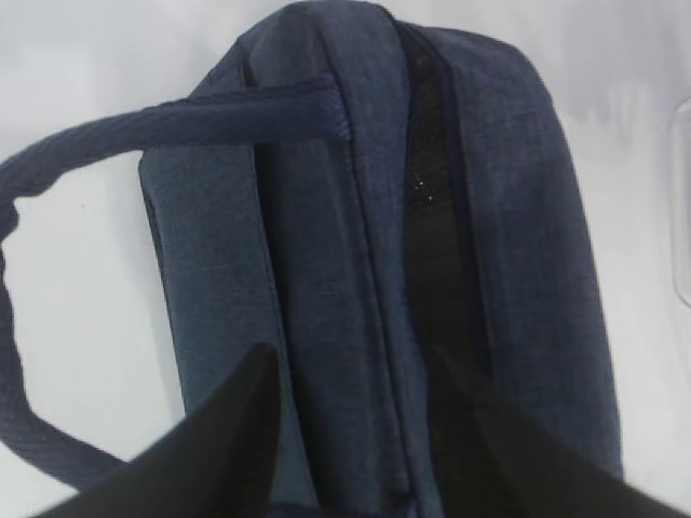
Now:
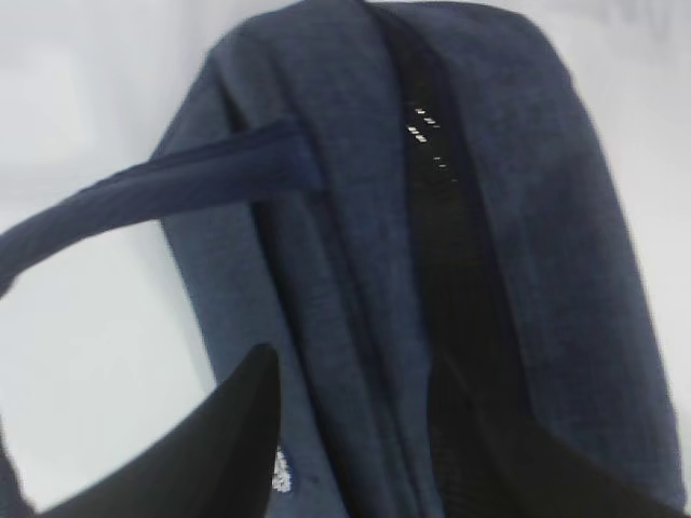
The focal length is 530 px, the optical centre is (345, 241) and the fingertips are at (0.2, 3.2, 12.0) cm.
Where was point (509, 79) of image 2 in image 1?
[501, 90]
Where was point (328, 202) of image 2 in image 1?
[352, 149]
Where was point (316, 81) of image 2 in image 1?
[350, 55]
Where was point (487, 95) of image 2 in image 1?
[482, 100]
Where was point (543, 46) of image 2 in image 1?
[530, 71]
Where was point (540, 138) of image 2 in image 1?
[522, 143]
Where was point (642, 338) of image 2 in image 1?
[595, 325]
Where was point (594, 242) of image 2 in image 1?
[558, 237]
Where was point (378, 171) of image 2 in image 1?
[389, 141]
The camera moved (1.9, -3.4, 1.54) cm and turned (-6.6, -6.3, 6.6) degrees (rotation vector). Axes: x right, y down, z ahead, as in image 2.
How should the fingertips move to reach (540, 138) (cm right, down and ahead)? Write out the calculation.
Match in image 1: (522, 143)
Lens distortion: small
Without the rotation = (522, 143) rotated by (6.6, 6.3, -6.6) degrees = (579, 47)
Disparity in y = 47 - 138 = -91 px
Pixels from centre = 47 - 241 = -194 px
Depth = (focal length × move down - pixels from centre × move ahead) / disparity = (530 × (-3.4) - (-194) × 1.54) / (-91) = (-1802 - (-298.76)) / (-91) = -1503.24 / (-91) = 16.5 cm
Right of the camera = (x - centre x) × depth / focal length = (540 - 345) × 16.5 / 530 = 6.1 cm
Down from the camera = (y - centre y) × depth / focal length = (138 - 241) × 16.5 / 530 = -3.2 cm
From the fingertips = (right, down, depth) - fingertips = (6.1, -3.2, 16.5) - (0.2, 3.2, 12.0) = (5.9, -6.4, 4.5) cm
Between the fingers? no
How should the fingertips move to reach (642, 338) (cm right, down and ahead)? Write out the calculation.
Match in image 1: (595, 325)
Lens distortion: small
Without the rotation = (595, 325) rotated by (6.6, 6.3, -6.6) degrees = (673, 232)
Disparity in y = 232 - 338 = -106 px
Pixels from centre = 232 - 241 = -9 px
Depth = (focal length × move down - pixels from centre × move ahead) / disparity = (530 × (-3.4) - (-9) × 1.54) / (-106) = (-1802 - (-13.86)) / (-106) = -1788.14 / (-106) = 16.9 cm
Right of the camera = (x - centre x) × depth / focal length = (642 - 345) × 16.9 / 530 = 9.5 cm
Down from the camera = (y - centre y) × depth / focal length = (338 - 241) × 16.9 / 530 = 3.1 cm
From the fingertips = (right, down, depth) - fingertips = (9.5, 3.1, 16.9) - (0.2, 3.2, 12.0) = (9.3, -0.1, 4.9) cm
Between the fingers? no
